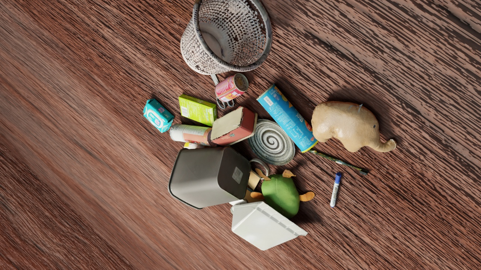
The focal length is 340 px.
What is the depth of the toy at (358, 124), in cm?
90.5
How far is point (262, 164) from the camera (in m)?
1.24
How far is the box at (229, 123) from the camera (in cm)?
113.4
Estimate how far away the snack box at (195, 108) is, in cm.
125.1
